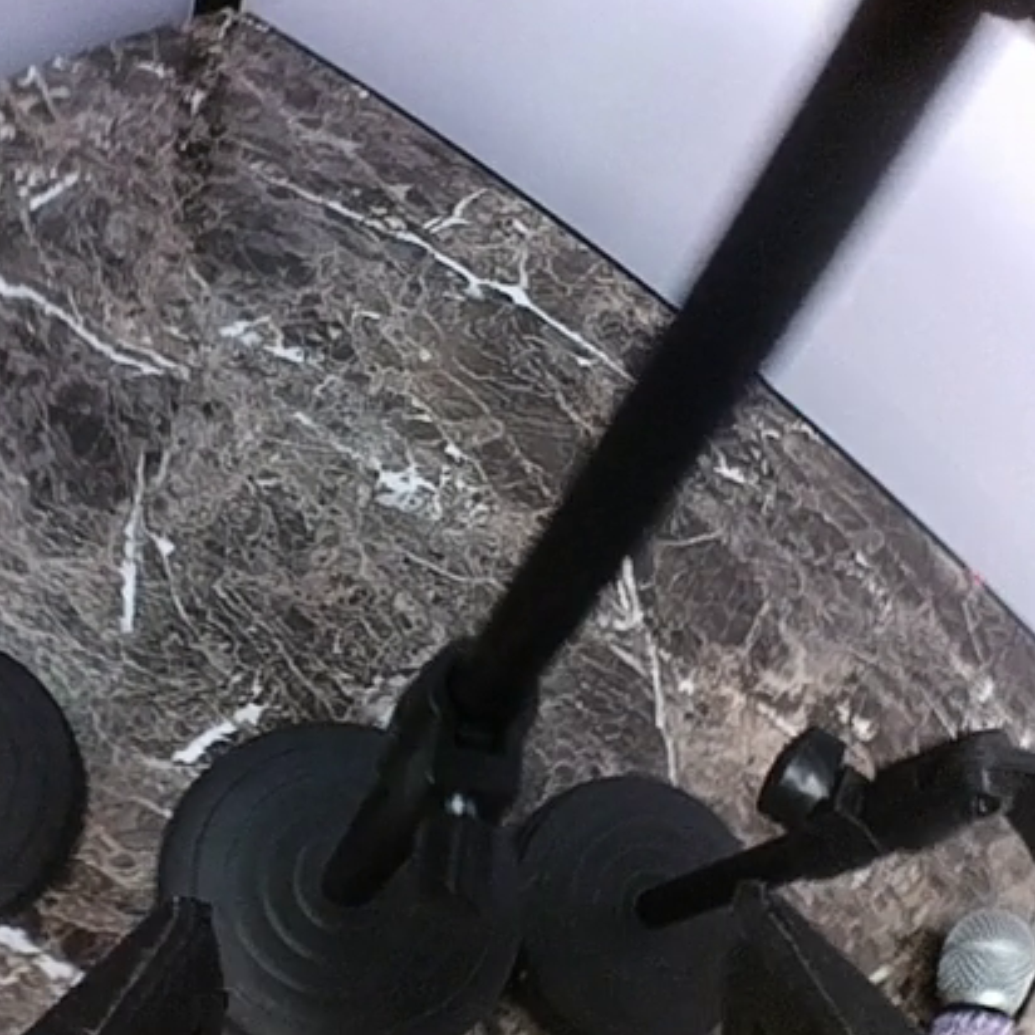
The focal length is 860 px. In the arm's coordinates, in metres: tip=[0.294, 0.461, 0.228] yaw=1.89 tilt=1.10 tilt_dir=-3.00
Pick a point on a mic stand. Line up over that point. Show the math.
Mic stand: at (656, 430)
Going straight down, the gripper lands at: (295, 998)
Error right in the picture ≈ 0.004 m
Error up in the picture ≈ 0.044 m
Picture right, in the arm's axes = (cos(yaw), sin(yaw)) = (cos(1.89), sin(1.89)) = (-0.314, 0.949)
Picture up, in the arm's axes = (-sin(yaw), cos(yaw)) = (-0.949, -0.314)
Move = error right * picture right + error up * picture up = 0.004 * (-0.314, 0.949) + 0.044 * (-0.949, -0.314) = (-0.043, -0.010) m
New position = tip + move = (0.294, 0.461) + (-0.043, -0.010) = (0.251, 0.451) m
Distance to move = sqrt((-0.043)^2 + (-0.010)^2) = 0.044 m
Already lined up (within 0.02 m)? 0.044 >= 0.02, so no
